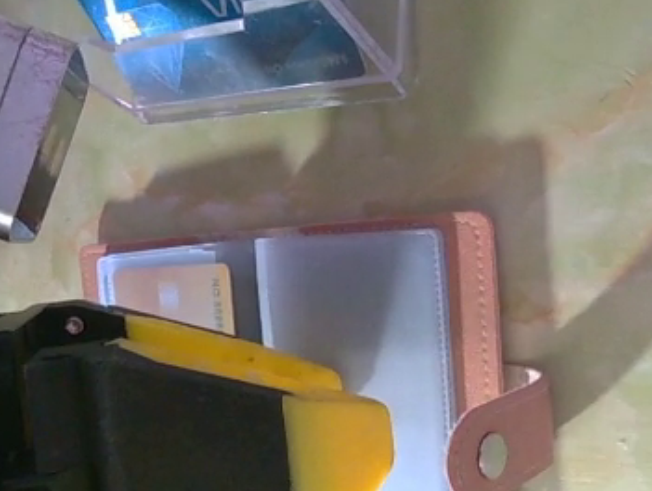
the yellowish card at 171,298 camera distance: 9.4in
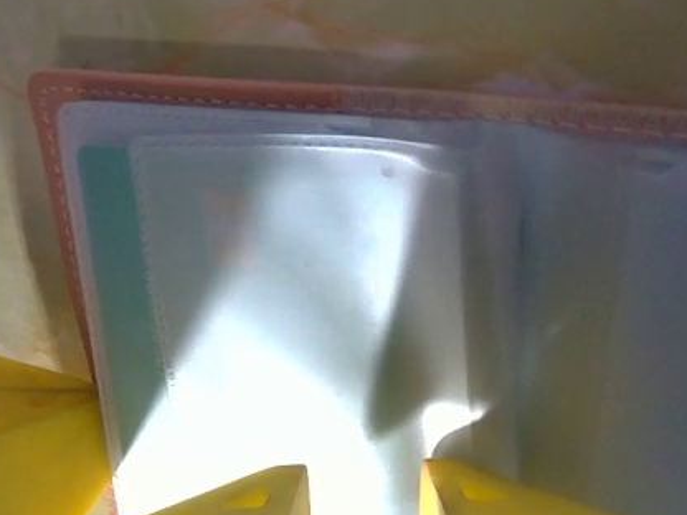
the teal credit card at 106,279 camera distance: 4.4in
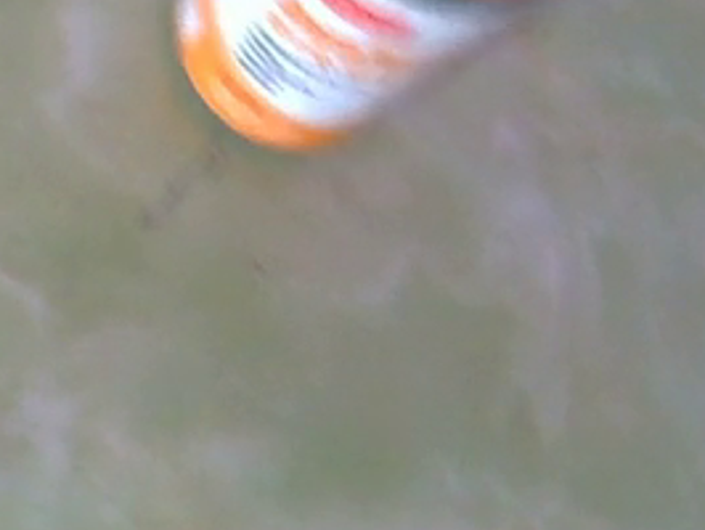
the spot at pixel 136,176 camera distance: 8.7in
